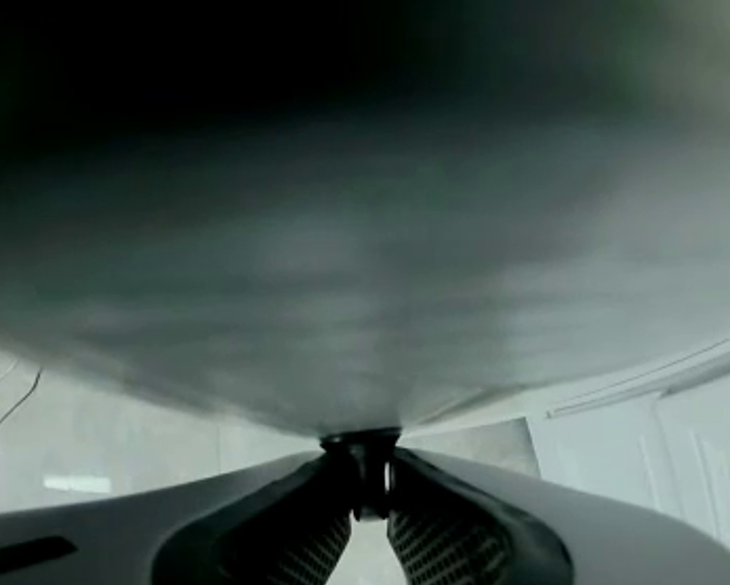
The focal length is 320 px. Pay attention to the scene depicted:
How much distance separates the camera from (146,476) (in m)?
0.524

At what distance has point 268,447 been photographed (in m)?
0.569

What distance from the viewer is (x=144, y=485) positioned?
20.27 inches

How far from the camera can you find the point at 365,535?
0.487 metres

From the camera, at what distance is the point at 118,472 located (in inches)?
20.58

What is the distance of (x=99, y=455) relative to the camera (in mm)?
537
